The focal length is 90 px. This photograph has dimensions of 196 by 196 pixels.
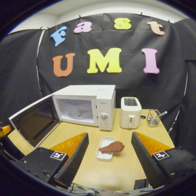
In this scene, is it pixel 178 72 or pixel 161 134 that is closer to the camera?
pixel 161 134

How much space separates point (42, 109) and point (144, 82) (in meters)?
0.88

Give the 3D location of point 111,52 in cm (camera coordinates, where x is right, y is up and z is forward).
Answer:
(12.6, 52.8, 77.4)

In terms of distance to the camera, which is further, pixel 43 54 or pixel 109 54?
pixel 43 54

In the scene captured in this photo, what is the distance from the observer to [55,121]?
0.56 meters

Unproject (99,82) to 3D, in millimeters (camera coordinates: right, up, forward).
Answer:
(14, 184, 885)

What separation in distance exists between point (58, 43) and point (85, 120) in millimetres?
1122

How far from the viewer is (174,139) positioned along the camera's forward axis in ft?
2.19

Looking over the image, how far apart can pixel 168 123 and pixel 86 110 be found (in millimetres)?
998

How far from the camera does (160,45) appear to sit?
0.55 meters

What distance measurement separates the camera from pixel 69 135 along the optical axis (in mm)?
473

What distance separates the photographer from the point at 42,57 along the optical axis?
3.099 ft

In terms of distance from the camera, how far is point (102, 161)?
0.28 metres

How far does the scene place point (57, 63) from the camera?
92.4 centimetres

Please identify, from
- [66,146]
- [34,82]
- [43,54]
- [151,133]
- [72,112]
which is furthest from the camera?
[43,54]

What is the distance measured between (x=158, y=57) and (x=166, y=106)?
1.971 feet

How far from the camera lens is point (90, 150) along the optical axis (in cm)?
35.5
